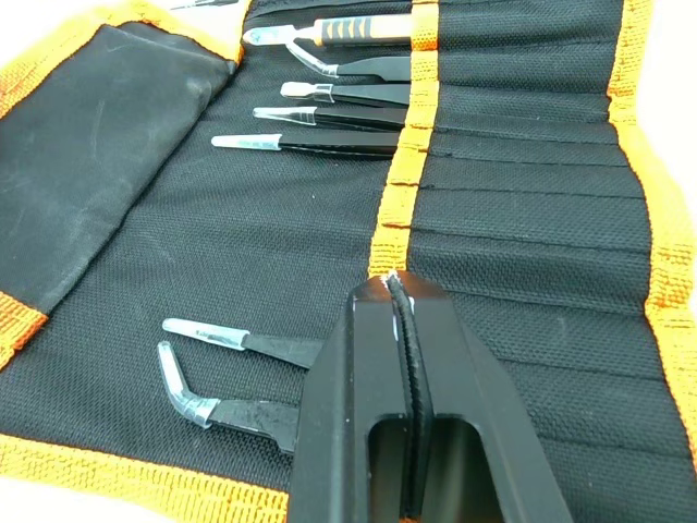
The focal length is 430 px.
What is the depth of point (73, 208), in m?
0.134
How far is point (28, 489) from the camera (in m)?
0.088
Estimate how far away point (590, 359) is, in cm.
9.0
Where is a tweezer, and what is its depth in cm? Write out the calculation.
Position in the image: (359, 119)
Edge pixels: (253, 114), (404, 119)
Apparent span = sqrt((404 - 253)^2 + (119 - 114)^2) = 151 px
True span ≈ 5.8 cm
Distance from the camera = focal length * true span / apparent span = 430 * 5.8 / 151 = 16.5 cm
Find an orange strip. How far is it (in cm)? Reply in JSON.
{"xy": [671, 283], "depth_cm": 9.5}
